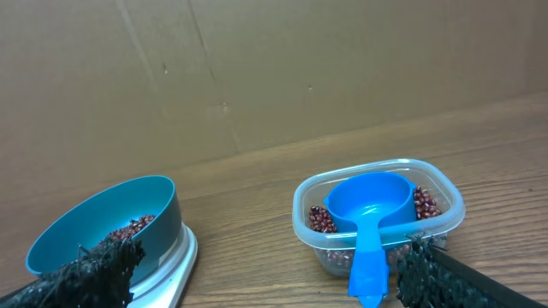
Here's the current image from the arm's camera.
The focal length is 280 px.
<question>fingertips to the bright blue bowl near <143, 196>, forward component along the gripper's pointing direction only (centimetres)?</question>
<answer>27.0</answer>
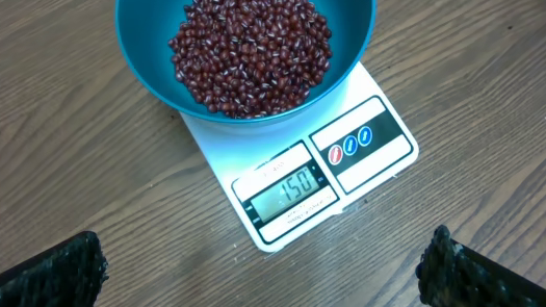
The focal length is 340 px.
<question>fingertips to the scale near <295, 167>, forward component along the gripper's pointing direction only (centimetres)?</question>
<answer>15.8</answer>
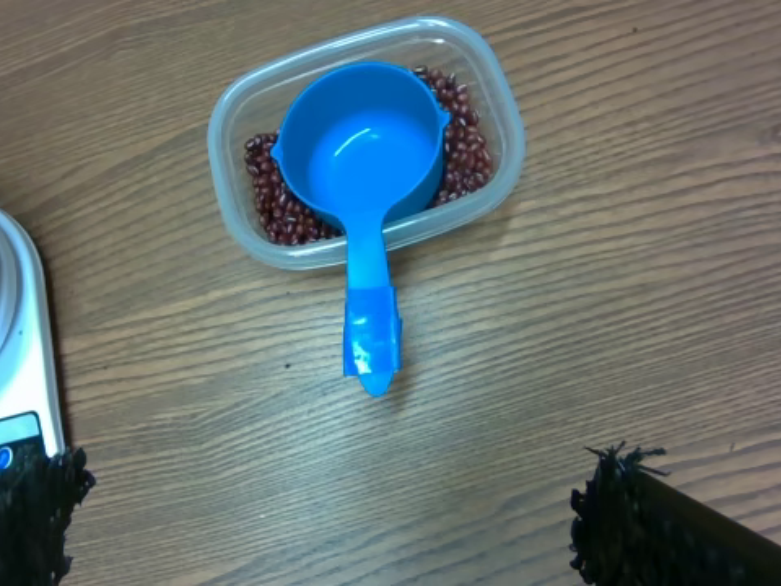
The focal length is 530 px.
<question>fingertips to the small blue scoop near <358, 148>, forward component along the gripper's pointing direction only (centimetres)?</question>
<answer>25.1</answer>
